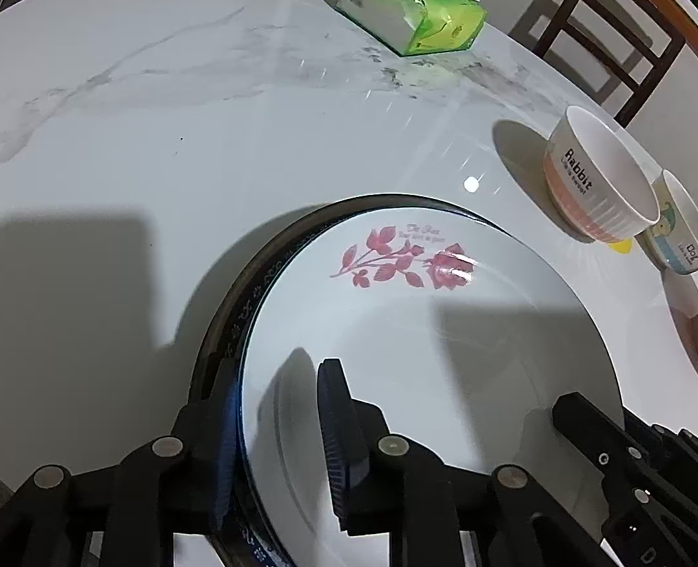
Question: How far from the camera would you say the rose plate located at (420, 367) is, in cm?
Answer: It's roughly 16.3cm from the lens.

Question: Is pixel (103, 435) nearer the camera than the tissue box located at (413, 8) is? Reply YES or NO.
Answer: YES

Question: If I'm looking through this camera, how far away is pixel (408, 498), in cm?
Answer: Looks like 6.6cm.

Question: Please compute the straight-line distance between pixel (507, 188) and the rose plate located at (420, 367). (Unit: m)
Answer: I'd say 0.176m.

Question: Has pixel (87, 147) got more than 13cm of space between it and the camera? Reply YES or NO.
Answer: YES

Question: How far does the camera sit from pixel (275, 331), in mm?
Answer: I'd estimate 121mm.

